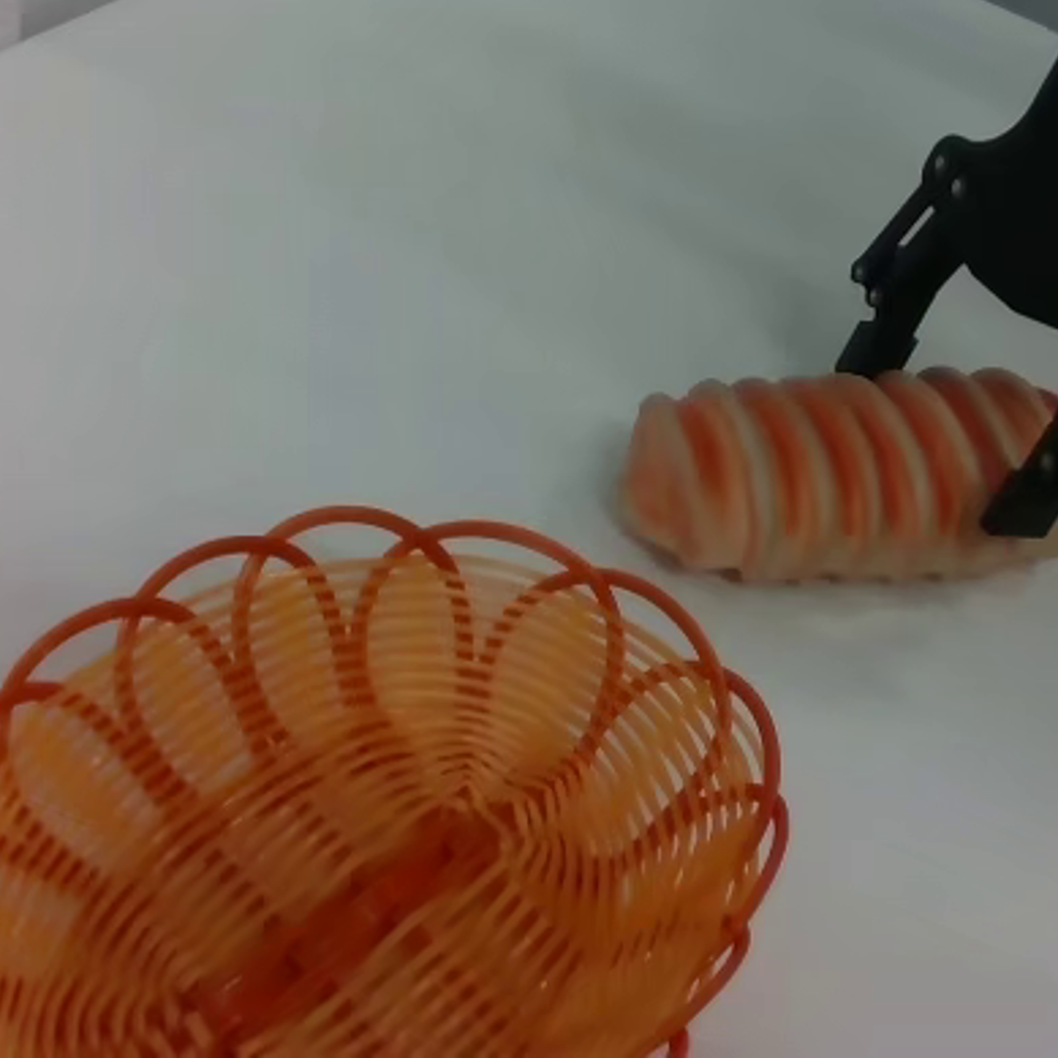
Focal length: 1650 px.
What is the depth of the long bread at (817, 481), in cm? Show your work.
Actual size ≈ 9.9 cm
Edge pixels: (617, 494), (1008, 470)
Size in the image = √((1008 − 617)² + (494 − 470)²) = 392 px
Distance from the camera = focal length × actual size ÷ size in the image = 1650 × 9.9 ÷ 392 = 41.7 cm
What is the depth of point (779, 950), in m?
0.342
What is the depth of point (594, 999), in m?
0.301
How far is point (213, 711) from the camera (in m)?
0.322
